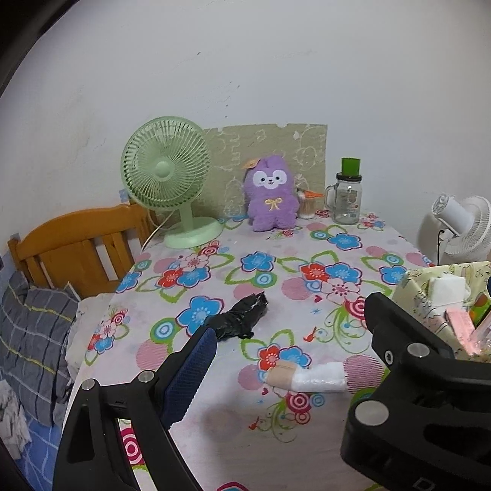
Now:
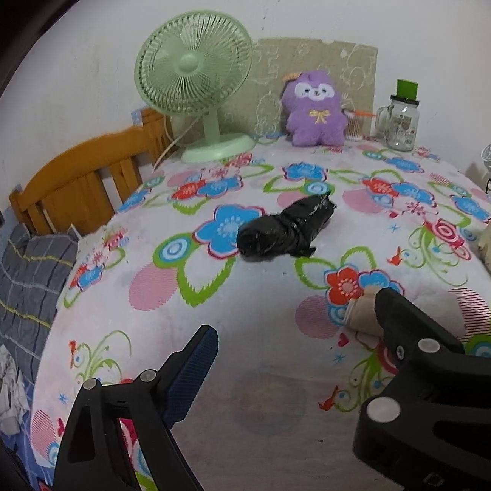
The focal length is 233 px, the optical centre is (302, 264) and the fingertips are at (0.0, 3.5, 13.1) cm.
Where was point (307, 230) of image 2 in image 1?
[247, 321]
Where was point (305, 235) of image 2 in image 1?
[246, 325]
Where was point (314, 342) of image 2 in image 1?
[247, 392]
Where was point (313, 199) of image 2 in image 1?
[252, 298]
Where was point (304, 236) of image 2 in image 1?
[245, 326]
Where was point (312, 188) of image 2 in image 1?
[260, 279]
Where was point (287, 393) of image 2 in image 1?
[230, 419]
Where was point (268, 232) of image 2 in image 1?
[219, 327]
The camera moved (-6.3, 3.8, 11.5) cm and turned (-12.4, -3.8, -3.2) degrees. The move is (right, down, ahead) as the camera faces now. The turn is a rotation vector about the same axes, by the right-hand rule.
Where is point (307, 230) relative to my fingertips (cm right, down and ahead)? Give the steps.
In image 1: (247, 321)
Lens distortion: too large to triangulate
Estimated depth: about 21.0 cm
Right of the camera = (x - centre x) * depth / focal length = (307 - 302) * 21.0 / 233 = 0.5 cm
Down from the camera = (y - centre y) * depth / focal length = (230 - 264) * 21.0 / 233 = -3.1 cm
From the fingertips = (right, down, depth) - fingertips = (0.5, -3.1, 21.0) - (0.0, 3.5, 13.1) = (0.5, -6.6, 7.9) cm
Between the fingers? no
